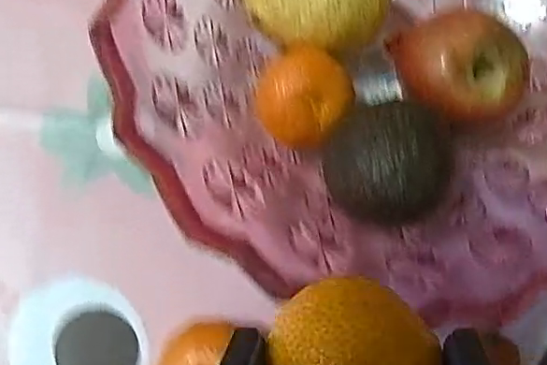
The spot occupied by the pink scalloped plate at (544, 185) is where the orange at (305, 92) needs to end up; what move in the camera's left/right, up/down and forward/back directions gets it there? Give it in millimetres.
right: 117; down: 39; forward: 33
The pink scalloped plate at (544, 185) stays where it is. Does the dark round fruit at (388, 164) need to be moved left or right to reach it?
right
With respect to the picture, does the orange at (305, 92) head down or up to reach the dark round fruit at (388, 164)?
down
